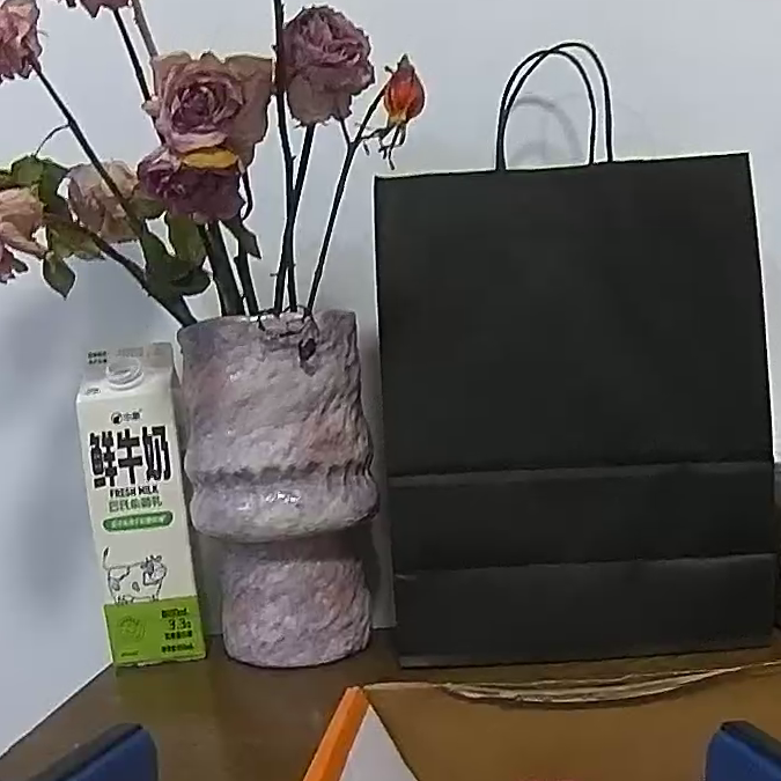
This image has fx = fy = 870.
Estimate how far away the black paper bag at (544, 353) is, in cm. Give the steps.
Real span ≈ 25.4 cm
Edge pixels: (380, 365), (765, 339)
Span in the image = √((765 − 380)² + (365 − 339)²) = 386 px
Distance = focal length × real span / span in the image = 870 × 25.4 / 386 = 57.2 cm
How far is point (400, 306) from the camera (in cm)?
55.7
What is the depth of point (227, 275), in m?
0.542
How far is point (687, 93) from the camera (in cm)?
60.9
